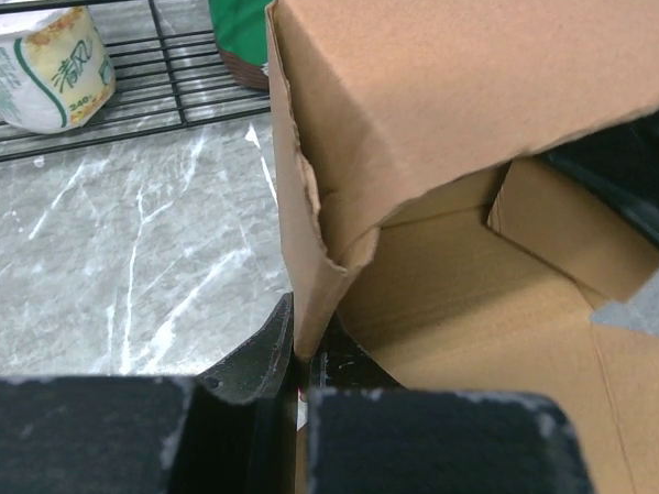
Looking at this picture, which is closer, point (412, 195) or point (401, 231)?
point (412, 195)

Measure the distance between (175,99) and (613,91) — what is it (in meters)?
0.38

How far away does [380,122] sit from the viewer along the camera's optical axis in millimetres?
70

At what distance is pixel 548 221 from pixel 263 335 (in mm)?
123

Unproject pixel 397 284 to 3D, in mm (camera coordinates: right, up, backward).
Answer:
(27, -15, -170)

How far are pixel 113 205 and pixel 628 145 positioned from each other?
347 millimetres

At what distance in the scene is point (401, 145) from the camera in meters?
0.07

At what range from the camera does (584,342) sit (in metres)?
0.16

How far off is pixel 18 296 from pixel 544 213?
350mm

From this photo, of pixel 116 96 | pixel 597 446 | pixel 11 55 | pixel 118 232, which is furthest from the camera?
pixel 116 96

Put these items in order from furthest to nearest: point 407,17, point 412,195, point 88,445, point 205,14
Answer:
point 205,14 > point 407,17 > point 412,195 > point 88,445

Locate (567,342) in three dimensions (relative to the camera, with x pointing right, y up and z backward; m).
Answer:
(0.090, -0.036, -0.162)

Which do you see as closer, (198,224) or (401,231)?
(401,231)

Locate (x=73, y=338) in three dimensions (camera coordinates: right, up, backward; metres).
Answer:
(-0.187, -0.067, -0.310)

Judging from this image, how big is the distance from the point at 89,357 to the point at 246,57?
0.27 m

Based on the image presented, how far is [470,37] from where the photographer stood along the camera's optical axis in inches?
3.21

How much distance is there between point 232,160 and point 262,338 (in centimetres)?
30.6

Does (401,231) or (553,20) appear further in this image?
(401,231)

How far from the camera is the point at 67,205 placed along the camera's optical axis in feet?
1.13

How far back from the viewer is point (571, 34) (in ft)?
0.27

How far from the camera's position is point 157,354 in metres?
0.31

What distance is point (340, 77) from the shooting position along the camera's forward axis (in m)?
0.07

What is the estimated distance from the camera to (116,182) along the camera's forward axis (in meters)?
0.36
